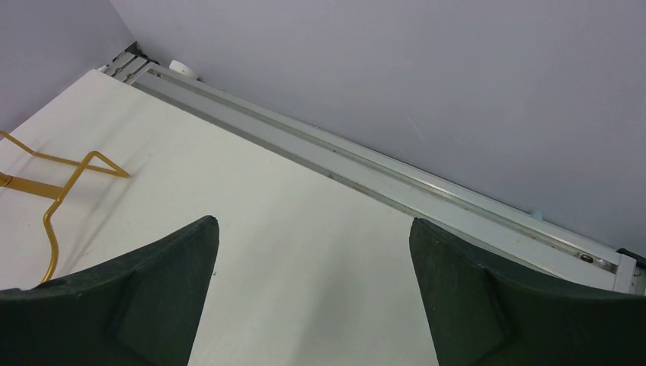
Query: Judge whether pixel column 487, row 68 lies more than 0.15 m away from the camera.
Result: Yep
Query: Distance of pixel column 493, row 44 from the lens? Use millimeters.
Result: The depth is 214 mm.
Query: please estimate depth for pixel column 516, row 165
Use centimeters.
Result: Close to 27.8 cm.
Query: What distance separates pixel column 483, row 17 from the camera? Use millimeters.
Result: Somewhere near 205 mm.
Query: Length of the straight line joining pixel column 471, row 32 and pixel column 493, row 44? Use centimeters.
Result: My estimate is 1.6 cm.
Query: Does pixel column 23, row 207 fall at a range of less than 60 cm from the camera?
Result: Yep
